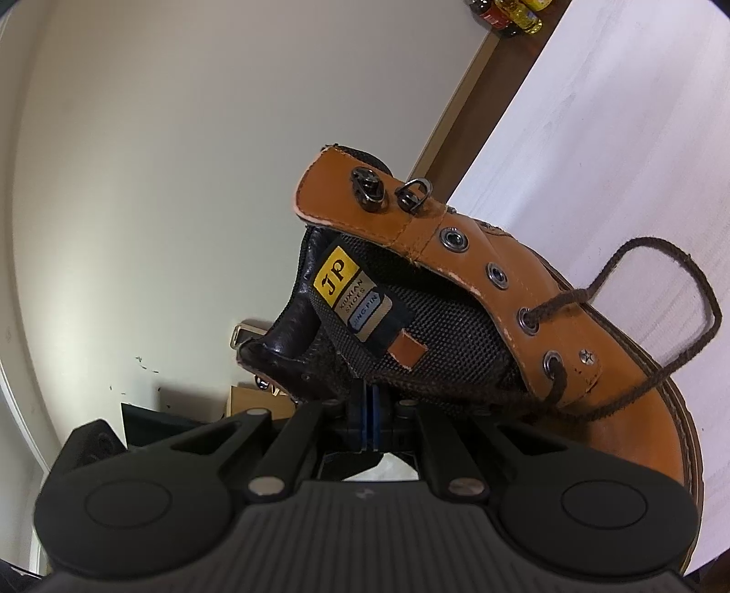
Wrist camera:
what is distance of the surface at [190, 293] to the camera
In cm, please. 180.3
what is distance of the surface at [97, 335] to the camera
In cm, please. 179.3
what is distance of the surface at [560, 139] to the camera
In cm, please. 20.9
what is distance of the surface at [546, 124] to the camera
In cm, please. 22.4
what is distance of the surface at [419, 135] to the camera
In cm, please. 150.6
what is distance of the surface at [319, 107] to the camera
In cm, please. 133.4
